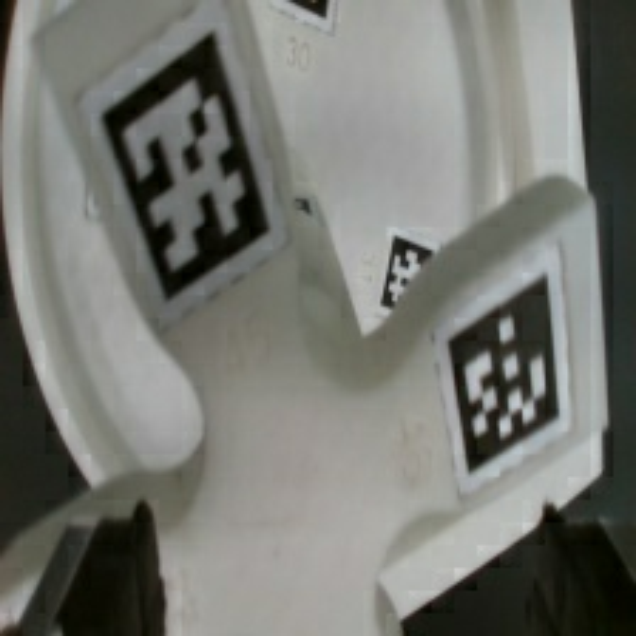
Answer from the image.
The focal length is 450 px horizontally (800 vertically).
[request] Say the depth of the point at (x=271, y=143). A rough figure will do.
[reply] 78 millimeters
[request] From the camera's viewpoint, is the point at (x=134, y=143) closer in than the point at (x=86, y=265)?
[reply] yes
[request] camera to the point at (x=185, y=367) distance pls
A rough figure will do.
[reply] 86 millimeters
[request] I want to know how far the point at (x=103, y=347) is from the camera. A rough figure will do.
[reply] 199 millimeters
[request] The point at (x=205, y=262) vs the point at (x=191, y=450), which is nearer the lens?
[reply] the point at (x=205, y=262)
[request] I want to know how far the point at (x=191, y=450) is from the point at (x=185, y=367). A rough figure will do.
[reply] 139 millimeters
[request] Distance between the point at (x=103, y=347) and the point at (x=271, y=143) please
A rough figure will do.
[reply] 152 millimeters
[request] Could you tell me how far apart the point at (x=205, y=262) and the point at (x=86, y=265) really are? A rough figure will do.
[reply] 134 millimeters
